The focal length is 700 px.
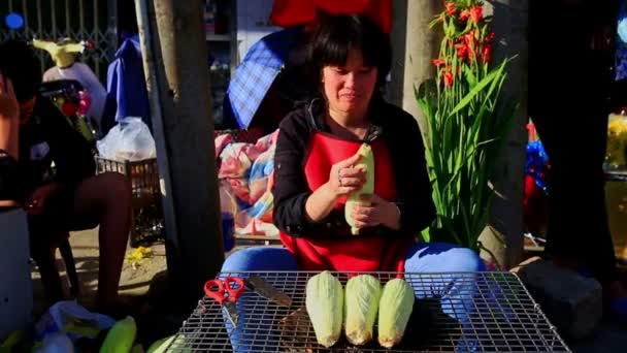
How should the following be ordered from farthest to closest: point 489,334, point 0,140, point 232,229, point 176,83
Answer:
point 232,229
point 176,83
point 0,140
point 489,334

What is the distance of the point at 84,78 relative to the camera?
6.93 m

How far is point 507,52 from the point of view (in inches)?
122

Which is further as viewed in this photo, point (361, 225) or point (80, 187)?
point (80, 187)

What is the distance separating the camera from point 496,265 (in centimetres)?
305

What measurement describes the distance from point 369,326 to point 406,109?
186cm

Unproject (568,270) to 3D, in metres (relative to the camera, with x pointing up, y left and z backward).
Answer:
(-0.45, -1.21, -3.31)

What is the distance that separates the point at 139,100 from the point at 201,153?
3.63 meters

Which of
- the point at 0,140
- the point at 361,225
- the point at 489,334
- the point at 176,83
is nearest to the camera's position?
the point at 489,334

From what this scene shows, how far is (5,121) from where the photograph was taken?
262 centimetres

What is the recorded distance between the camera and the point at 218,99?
8320mm

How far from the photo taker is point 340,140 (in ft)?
7.43

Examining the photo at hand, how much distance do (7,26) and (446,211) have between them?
7.03 metres

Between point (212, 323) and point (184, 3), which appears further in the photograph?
point (184, 3)

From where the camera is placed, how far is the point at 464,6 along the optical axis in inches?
116

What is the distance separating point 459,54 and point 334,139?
936mm

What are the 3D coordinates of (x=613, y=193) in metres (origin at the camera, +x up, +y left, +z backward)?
(-0.10, -1.80, -4.19)

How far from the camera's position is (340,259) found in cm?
224

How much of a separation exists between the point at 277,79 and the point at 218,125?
1895 mm

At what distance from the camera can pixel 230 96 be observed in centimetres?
593

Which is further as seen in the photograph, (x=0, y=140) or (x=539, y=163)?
(x=539, y=163)

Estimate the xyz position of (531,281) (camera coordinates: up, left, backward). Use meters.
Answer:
(-0.48, -1.00, -3.20)

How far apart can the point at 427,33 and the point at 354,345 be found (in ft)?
6.38
